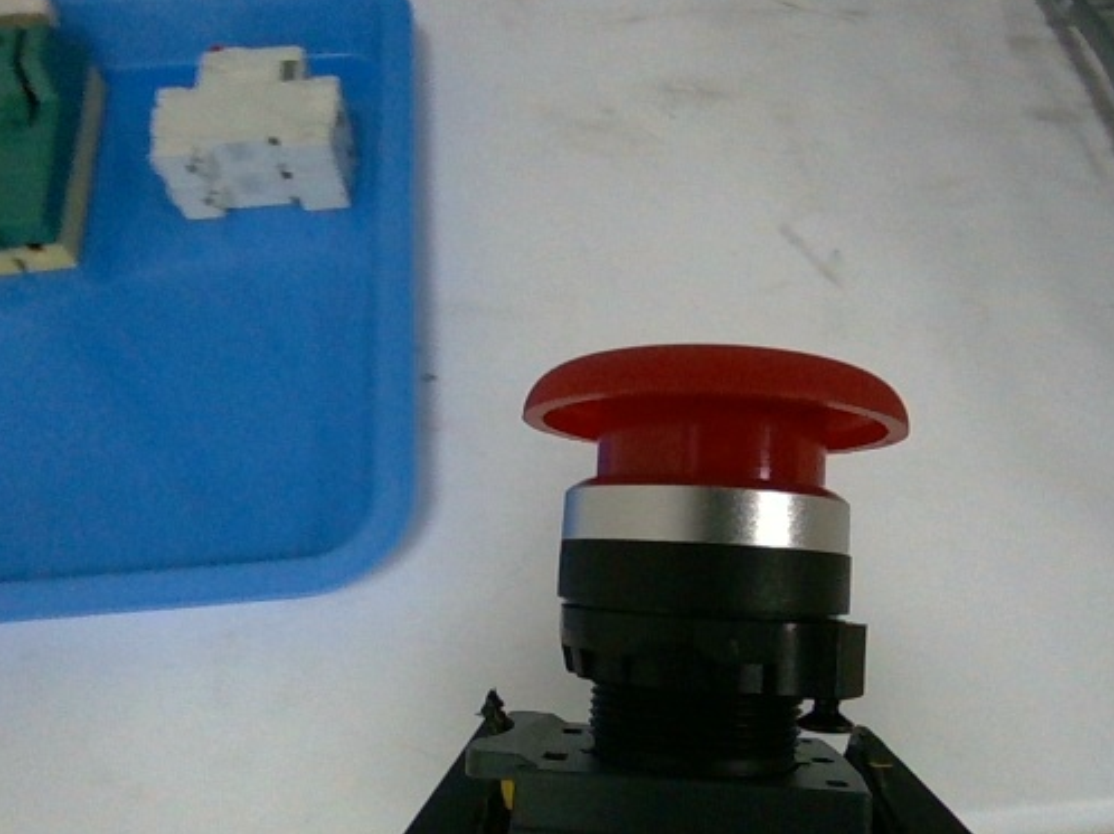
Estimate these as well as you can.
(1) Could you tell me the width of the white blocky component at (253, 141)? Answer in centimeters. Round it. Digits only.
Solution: 8
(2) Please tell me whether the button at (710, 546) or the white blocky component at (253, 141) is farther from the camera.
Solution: white blocky component
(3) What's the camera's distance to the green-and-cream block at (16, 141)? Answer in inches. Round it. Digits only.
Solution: 15
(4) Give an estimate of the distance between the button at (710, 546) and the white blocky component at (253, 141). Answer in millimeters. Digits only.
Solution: 366
